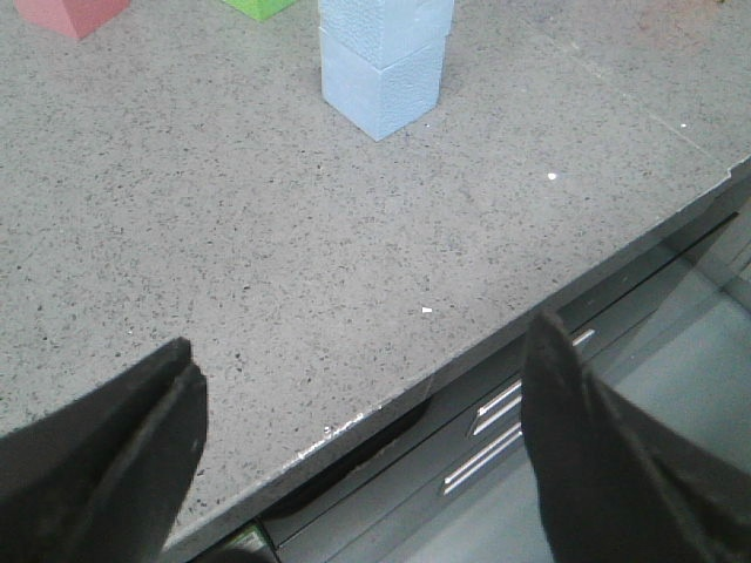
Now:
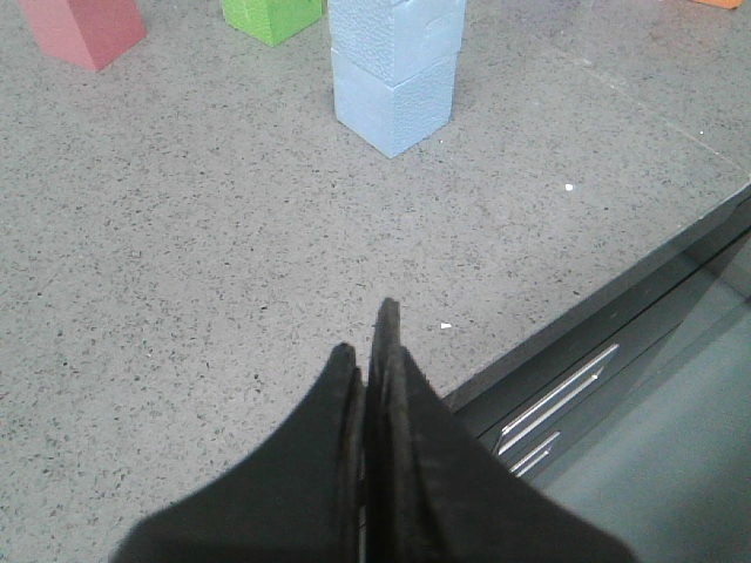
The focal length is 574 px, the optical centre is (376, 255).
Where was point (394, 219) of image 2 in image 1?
[379, 203]
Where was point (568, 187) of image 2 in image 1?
[551, 175]
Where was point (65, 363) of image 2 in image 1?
[45, 337]
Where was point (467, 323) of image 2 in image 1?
[448, 308]
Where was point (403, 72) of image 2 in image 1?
[391, 54]
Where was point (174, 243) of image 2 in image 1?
[156, 220]
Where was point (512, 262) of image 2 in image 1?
[493, 248]
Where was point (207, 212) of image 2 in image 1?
[190, 190]
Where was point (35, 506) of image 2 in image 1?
hidden
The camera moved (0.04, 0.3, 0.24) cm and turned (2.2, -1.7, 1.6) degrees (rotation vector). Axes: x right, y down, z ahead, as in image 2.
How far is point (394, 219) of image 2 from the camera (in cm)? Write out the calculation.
In image 1: (379, 203)
Lens distortion: small
With the camera's turn undone = (379, 203) rotated by (-2.2, 1.7, -1.6) degrees = (395, 225)
Parallax in y = 225 - 219 = 6 px, too small to triangulate
Depth: about 36.5 cm
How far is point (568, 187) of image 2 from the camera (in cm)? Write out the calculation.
In image 1: (551, 175)
Lens distortion: small
With the camera's turn undone = (551, 175) rotated by (-2.2, 1.7, -1.6) degrees = (567, 192)
Parallax in y = 192 - 187 = 5 px, too small to triangulate
Depth: about 38.4 cm
